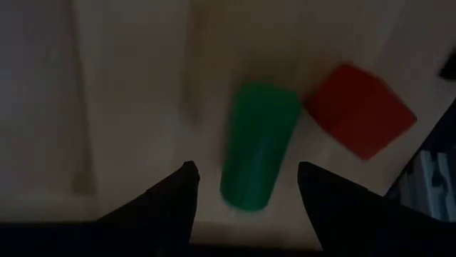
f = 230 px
- Checking: how far is the red cube at x=360, y=109 from the green round bar at x=258, y=145? (in cm) Number only.
= 4.8
- How far is the green round bar from where the picture was taken? (in cm) Number only.
= 10.3
- How long do you think the red cube is? (in cm) Number only.
= 4.4
- Could you estimate how far the red cube is from the camera? (in cm) Number only.
= 10.2
